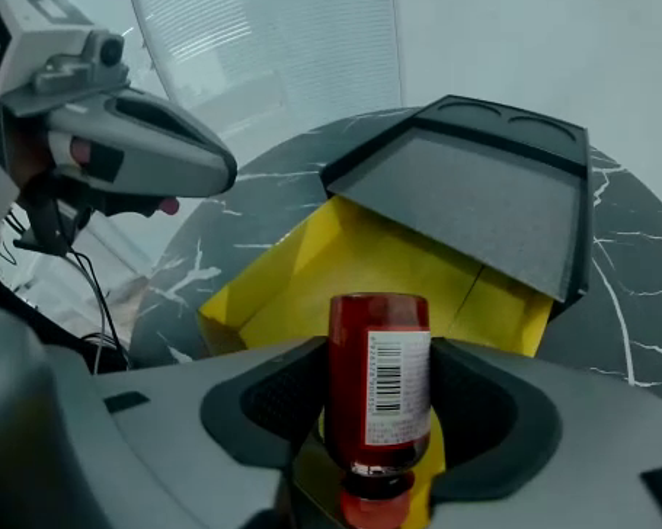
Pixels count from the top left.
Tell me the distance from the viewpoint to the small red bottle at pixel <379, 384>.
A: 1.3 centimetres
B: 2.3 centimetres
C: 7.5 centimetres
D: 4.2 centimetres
C
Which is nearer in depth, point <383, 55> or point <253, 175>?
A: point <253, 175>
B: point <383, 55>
A
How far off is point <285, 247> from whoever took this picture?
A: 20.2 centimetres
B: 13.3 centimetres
A
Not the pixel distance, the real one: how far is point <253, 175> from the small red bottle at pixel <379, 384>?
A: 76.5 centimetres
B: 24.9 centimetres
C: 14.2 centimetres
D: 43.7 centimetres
D
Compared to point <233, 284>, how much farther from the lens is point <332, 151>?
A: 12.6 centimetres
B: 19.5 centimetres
B
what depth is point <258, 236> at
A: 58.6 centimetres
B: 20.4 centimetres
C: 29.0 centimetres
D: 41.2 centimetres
C
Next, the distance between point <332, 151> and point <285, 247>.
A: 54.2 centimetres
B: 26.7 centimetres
B
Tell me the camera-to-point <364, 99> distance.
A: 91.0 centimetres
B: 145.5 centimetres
A
